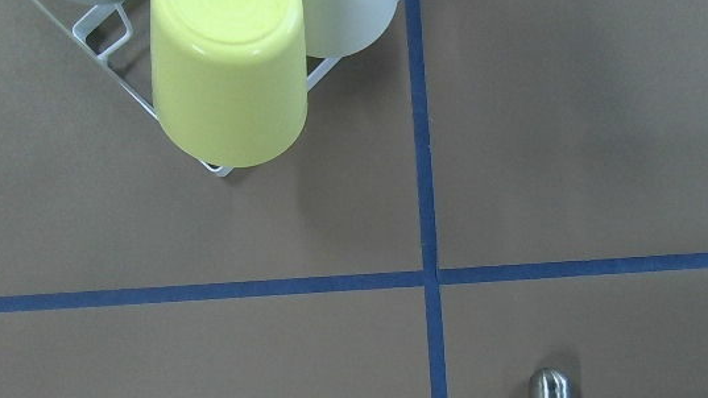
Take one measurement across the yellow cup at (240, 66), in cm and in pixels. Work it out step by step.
Real size ≈ 6.3 cm
Edges: (152, 66), (305, 66)
Size in the image = 305 − 152 = 153 px
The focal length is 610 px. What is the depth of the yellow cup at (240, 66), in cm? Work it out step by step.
Depth = focal length × real size / size in the image = 610 × 6.3 / 153 = 25.1 cm
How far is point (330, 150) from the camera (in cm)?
38.9
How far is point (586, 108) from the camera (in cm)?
39.1
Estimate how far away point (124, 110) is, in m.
0.39
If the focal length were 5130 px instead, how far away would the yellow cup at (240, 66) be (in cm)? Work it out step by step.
Depth = focal length × real size / size in the image = 5130 × 6.3 / 153 = 211.2 cm
